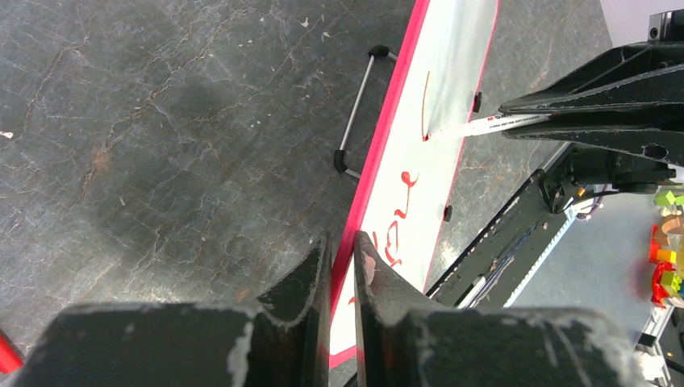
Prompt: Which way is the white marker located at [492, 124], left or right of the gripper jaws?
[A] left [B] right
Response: B

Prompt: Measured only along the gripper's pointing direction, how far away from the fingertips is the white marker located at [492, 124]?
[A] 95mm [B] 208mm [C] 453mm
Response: A

